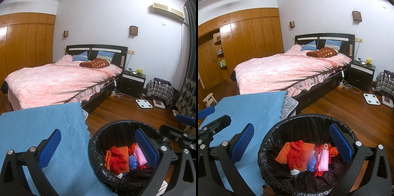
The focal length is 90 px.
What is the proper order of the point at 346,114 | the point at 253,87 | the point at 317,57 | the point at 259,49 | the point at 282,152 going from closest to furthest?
1. the point at 282,152
2. the point at 253,87
3. the point at 346,114
4. the point at 317,57
5. the point at 259,49

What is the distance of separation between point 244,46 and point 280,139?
10.739 feet

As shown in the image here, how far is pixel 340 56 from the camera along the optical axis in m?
1.536

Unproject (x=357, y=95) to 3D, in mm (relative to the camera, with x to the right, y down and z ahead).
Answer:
(1055, -47, 1319)

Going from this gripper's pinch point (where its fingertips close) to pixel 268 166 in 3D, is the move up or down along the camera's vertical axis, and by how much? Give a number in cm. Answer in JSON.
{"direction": "down", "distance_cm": 16.2}

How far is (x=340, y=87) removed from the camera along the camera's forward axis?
154.5 centimetres

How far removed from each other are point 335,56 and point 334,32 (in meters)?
0.773

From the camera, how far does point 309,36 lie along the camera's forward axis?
85.66 inches

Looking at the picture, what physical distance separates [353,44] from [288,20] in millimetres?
2398

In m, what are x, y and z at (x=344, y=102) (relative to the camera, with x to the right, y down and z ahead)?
(0.715, 0.057, 1.227)

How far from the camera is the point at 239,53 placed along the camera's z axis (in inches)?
94.99

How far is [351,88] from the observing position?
1.488m

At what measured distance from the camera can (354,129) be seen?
82.7 cm

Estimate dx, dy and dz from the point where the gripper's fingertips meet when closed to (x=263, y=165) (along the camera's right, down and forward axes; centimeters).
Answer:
(-8.7, 15.9, 7.5)

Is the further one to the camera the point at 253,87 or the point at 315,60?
the point at 315,60

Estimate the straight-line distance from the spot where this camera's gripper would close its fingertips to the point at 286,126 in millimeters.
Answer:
260

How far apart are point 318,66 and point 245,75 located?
0.861 metres

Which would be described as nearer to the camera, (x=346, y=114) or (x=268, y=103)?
(x=268, y=103)

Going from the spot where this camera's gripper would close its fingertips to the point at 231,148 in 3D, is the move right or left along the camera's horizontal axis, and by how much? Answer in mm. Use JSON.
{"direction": "left", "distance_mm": 53}

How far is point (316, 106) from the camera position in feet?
4.004

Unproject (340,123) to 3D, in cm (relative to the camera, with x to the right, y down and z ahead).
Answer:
(18.0, 10.1, 33.0)

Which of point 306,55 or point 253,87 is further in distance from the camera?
point 306,55

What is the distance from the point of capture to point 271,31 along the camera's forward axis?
273.7cm

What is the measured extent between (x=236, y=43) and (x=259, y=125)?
3172 millimetres

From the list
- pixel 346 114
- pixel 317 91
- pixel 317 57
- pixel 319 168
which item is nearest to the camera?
pixel 319 168

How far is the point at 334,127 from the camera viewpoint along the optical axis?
0.104 metres

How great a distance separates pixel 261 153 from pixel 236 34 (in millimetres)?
3405
